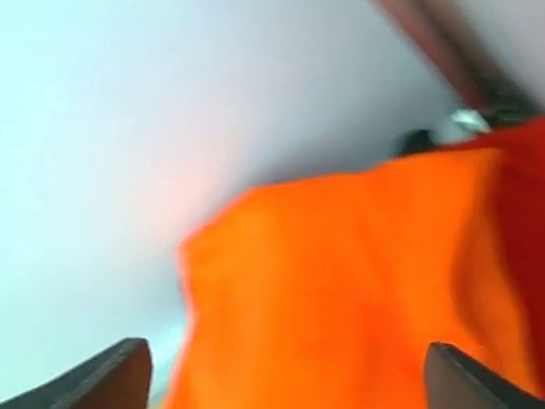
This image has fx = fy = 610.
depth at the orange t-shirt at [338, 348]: 306 mm
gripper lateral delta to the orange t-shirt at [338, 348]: Right: 25 mm
